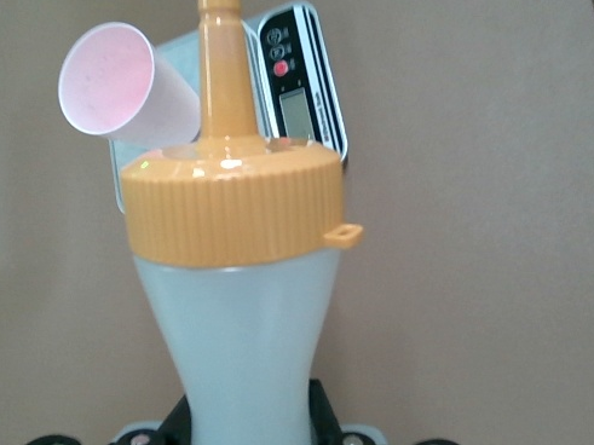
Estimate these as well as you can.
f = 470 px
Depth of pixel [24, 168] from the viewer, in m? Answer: About 0.482 meters from the camera.
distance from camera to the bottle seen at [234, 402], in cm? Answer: Close to 10.6 centimeters.
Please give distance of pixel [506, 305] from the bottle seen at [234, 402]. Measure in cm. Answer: Straight line: 27.6 centimeters.
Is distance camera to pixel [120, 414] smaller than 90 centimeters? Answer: Yes.
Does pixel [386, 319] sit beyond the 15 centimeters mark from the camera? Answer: Yes.
